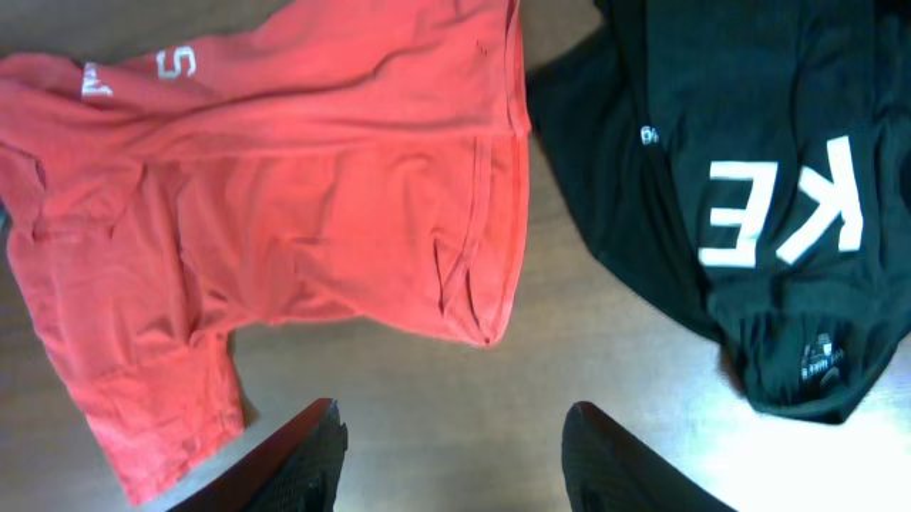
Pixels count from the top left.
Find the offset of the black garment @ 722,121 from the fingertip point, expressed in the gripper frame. You'd move 216 mm right, 16 mm up and 311 mm forward.
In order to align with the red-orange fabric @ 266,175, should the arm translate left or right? My answer: left.
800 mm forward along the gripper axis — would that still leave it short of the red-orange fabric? nope
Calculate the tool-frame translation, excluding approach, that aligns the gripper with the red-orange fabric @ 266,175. To line the gripper up with the red-orange fabric @ 266,175 in its own frame, it should move 194 mm left and 52 mm down.
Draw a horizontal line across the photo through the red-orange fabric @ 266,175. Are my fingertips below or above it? In the photo, the fingertips are below the red-orange fabric @ 266,175.
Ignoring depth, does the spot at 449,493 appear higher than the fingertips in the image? Nope.
